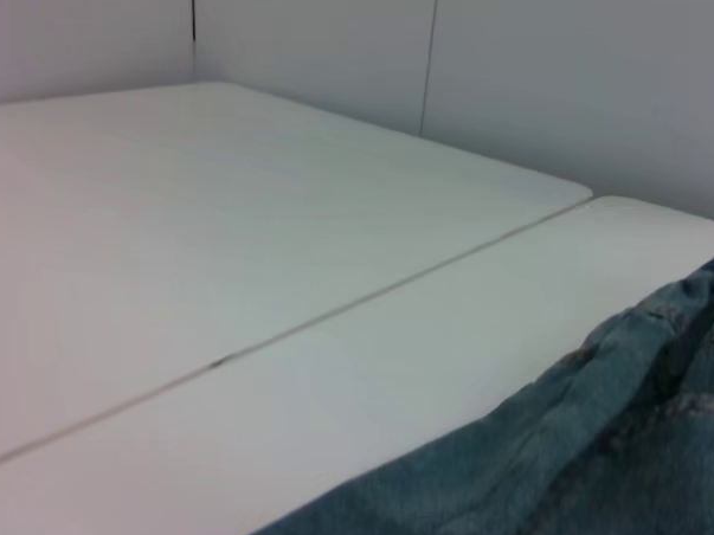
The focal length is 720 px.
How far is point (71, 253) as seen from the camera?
489 mm

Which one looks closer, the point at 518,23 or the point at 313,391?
the point at 313,391

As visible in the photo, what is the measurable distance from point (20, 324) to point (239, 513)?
7.66 inches

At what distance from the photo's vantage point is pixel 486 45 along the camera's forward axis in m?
0.776

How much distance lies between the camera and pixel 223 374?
372 mm

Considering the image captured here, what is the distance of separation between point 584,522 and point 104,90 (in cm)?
85.1

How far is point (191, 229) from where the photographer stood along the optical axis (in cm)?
54.5

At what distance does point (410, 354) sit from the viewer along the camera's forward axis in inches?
15.86

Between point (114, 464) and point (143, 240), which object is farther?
point (143, 240)

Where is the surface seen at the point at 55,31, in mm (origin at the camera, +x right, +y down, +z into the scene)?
(-358, -280, 855)

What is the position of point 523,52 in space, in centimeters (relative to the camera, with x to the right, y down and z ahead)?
(17.1, -22.2, 75.2)

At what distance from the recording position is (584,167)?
2.442 ft

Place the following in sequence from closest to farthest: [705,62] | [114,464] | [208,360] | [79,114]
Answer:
1. [114,464]
2. [208,360]
3. [705,62]
4. [79,114]

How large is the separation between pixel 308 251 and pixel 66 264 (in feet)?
0.535

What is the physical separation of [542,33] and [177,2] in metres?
0.506

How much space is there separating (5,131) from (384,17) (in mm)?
434

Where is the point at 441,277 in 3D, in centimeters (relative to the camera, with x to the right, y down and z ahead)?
(5.8, 0.7, 49.7)

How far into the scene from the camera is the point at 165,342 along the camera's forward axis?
39.6cm

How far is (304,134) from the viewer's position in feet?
2.679

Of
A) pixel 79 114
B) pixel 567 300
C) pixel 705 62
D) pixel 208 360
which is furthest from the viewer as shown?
pixel 79 114

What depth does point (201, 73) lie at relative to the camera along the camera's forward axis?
1.057m

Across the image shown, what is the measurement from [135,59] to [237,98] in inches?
5.66

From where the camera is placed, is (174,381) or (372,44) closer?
(174,381)
